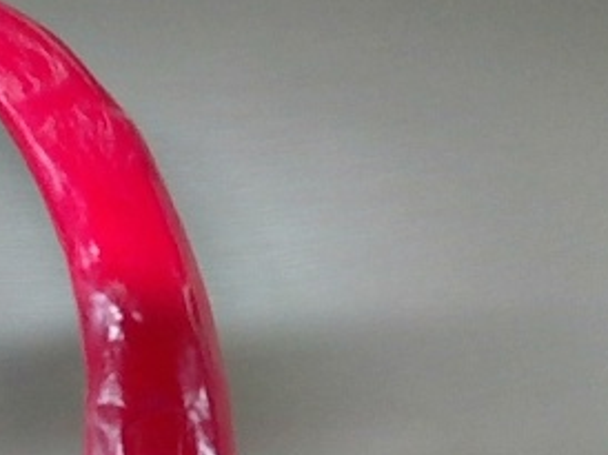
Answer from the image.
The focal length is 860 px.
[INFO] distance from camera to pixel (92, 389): 12 cm
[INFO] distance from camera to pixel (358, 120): 24 cm
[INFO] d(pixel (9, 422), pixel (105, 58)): 10 cm
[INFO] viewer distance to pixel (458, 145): 25 cm
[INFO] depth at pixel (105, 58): 23 cm
